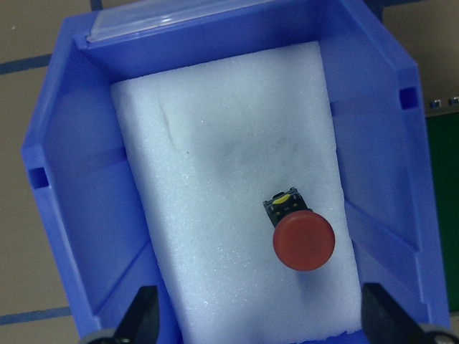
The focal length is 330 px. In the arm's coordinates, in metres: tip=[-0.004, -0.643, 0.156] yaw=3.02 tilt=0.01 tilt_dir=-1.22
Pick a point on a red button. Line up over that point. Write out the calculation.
Red button: at (303, 239)
Where the gripper would land: (248, 227)
Error right in the picture ≈ 0.031 m
Error up in the picture ≈ 0.013 m (as if seen from straight overhead; perspective puts the point's pixel below the landing spot)
Picture right, in the arm's axes = (cos(yaw), sin(yaw)) = (cos(3.02), sin(3.02)) = (-0.993, 0.121)
Picture up, in the arm's axes = (-sin(yaw), cos(yaw)) = (-0.121, -0.993)
Move = error right × picture right + error up × picture up = 0.031 × (-0.993, 0.121) + 0.013 × (-0.121, -0.993) = (-0.032, -0.009) m
Target = tip + move = (-0.004, -0.643) + (-0.032, -0.009) = (-0.036, -0.652) m
Length of the move = √((-0.032)² + (-0.009)²) = 0.033 m
Already lined up (within 0.02 m)? 0.033 ≥ 0.02, so no
